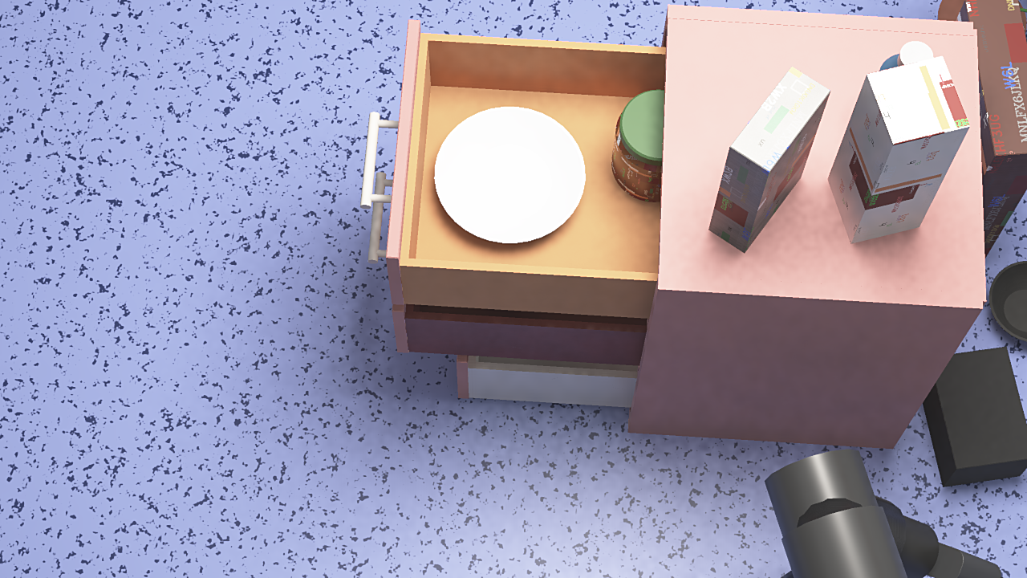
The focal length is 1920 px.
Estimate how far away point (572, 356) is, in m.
2.04
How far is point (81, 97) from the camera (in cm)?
234.5
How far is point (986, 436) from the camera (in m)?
2.12
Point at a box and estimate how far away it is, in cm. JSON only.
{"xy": [768, 159], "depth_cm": 164.3}
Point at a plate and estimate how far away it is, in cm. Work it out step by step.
Pixel: (509, 174)
Opposite edges: (435, 175), (584, 175)
Span in pixels = 584 − 435 = 149 px
True span ≈ 15.2 cm
Depth = focal length × true span / span in pixels = 1920 × 15.2 / 149 = 195.9 cm
